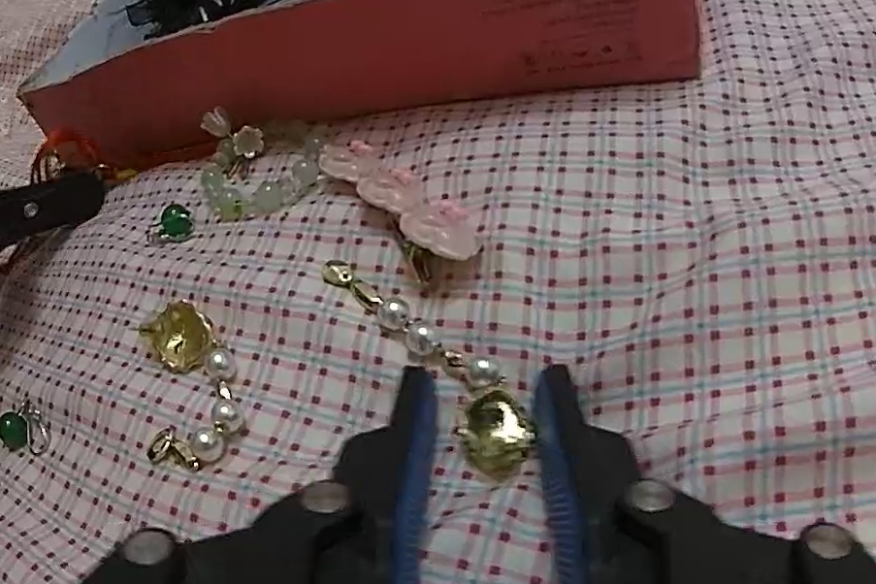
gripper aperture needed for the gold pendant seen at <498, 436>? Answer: 0.013 m.
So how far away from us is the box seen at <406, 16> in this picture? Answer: 0.160 m.
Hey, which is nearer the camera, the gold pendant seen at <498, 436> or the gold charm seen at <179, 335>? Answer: The gold pendant.
